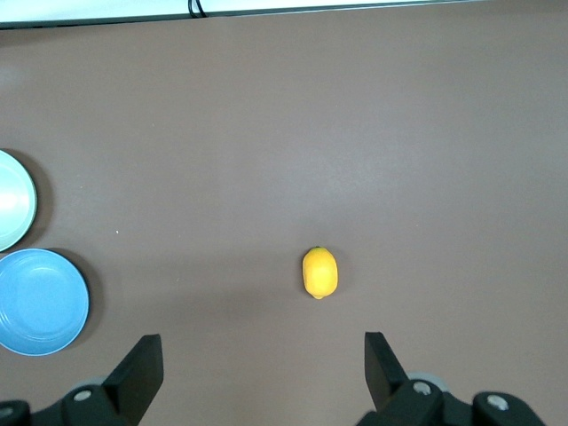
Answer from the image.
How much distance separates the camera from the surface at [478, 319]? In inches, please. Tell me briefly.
Around 25.3 inches.
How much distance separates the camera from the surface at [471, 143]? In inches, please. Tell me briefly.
Around 24.9 inches.
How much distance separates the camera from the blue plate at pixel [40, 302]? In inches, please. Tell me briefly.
Around 25.3 inches.
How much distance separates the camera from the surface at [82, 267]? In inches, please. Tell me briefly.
Around 25.6 inches.
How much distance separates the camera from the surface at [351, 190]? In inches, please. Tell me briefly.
Around 25.2 inches.
